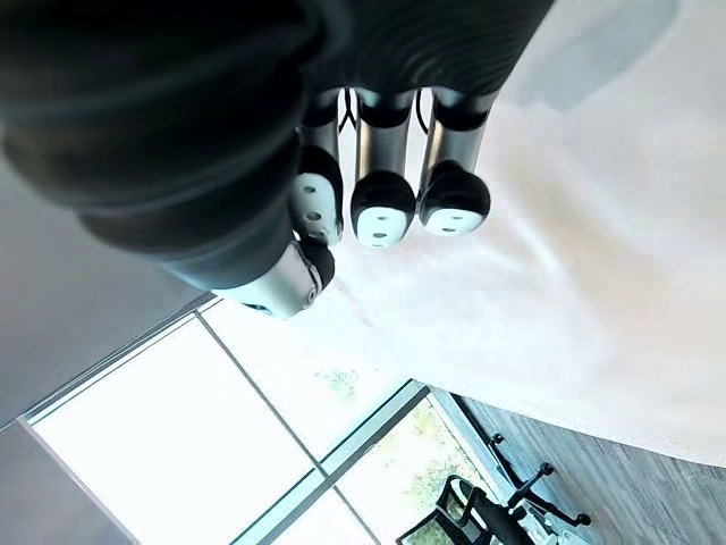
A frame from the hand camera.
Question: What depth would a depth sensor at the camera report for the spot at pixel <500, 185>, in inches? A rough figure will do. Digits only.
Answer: 8

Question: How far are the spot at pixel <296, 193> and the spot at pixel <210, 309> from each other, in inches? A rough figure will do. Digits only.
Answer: 97

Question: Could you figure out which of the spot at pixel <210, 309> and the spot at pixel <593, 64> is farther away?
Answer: spot at pixel <210, 309>

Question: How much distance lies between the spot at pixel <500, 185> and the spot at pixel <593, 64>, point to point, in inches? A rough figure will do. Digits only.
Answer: 3

